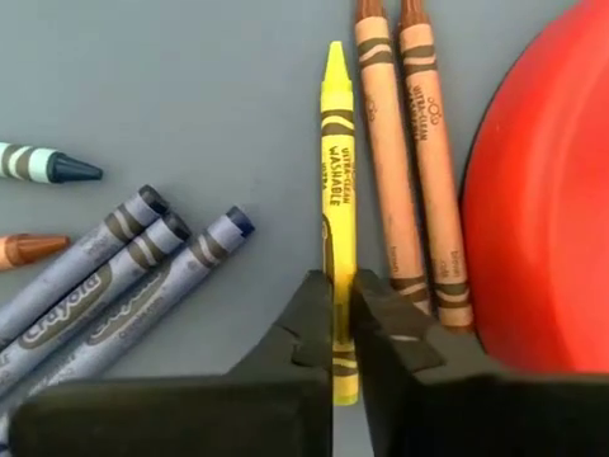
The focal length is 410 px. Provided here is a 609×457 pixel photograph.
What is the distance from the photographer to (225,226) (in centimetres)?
10.2

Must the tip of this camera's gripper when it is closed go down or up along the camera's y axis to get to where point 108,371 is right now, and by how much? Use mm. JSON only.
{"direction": "down", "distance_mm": 18}

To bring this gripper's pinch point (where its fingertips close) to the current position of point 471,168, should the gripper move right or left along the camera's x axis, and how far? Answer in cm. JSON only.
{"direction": "right", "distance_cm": 3.4}

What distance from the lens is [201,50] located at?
0.351 feet

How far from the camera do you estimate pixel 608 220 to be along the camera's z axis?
8.9cm

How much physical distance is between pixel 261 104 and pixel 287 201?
0.026 meters

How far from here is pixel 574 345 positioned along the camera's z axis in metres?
0.089

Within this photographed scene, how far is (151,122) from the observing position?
4.19 inches

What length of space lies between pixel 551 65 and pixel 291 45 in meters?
0.063

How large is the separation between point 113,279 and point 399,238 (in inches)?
2.81

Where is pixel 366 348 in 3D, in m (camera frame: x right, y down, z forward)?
(0.013, 0.025, 0.085)

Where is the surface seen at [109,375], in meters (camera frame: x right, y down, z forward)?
(-0.051, 0.038, 0.107)

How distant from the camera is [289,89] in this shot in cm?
10.9

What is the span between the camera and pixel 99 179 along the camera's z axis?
104 millimetres

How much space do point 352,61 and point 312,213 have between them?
0.042 meters

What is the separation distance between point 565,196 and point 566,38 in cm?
3.8

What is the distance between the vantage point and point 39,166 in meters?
0.098

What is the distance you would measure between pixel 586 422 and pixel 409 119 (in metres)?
0.087

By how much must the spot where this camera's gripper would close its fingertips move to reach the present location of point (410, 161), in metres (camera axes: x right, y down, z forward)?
(0.018, -0.037, 0.001)

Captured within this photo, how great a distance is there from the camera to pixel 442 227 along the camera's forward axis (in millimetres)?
104

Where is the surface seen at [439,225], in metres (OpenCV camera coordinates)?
(0.034, -0.001, 0.104)

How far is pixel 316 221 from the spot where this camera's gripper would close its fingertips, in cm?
2.2
